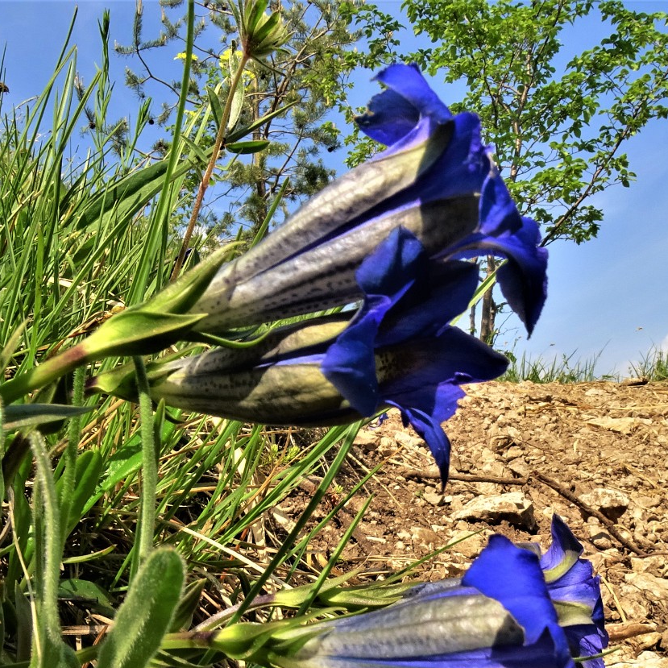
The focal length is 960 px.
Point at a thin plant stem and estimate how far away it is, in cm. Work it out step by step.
Position in the image: (210, 163)
Opposite edges: (174, 281), (244, 51)
Size in the image = √((244 - 174)² + (281 - 51)²) = 240 px
True size ≈ 4.9 cm
Depth = focal length · true size / size in the image = 960 · 4.9 / 240 = 19.6 cm
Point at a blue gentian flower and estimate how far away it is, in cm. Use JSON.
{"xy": [490, 653], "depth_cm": 12.8}
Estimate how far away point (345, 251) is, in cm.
13.1
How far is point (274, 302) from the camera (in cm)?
13.3
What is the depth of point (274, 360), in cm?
13.3
